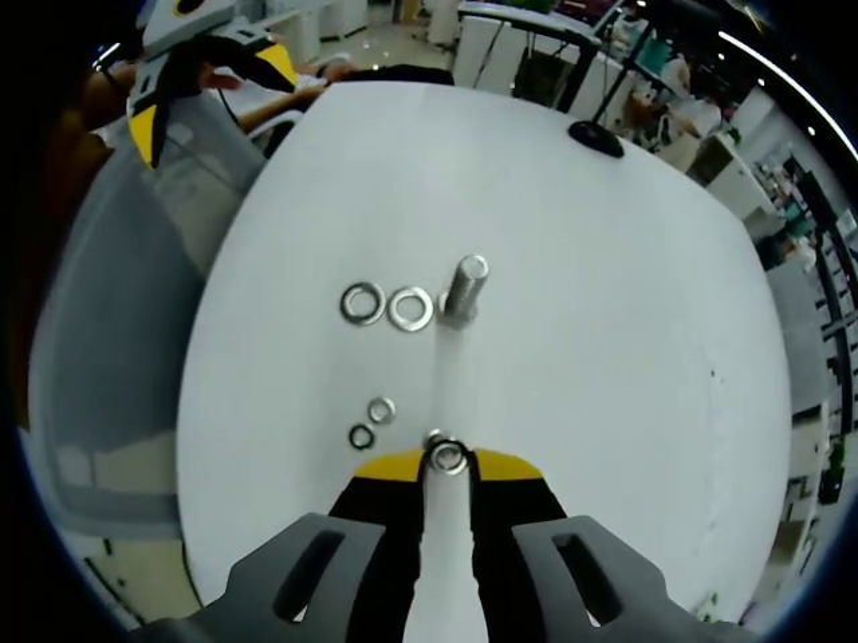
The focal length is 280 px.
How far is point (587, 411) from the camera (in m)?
0.20
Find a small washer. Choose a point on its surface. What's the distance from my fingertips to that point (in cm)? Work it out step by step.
Where the fingertips would meet: at (447, 457), depth ~ 12.5 cm
Small washer: at (409, 294), depth ~ 22.0 cm
Ahead = object depth - fingertip depth = 22.0 - 12.5 = 9.5 cm
Right of the fingertips ~ -2.7 cm
Down from the fingertips ~ -8.8 cm
Total distance = sqrt(ahead**2 + right**2 + down**2) = sqrt(9.5**2 + (-2.7)**2 + (-8.8)**2) = 13.2 cm
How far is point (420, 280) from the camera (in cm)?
22.6
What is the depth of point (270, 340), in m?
0.20
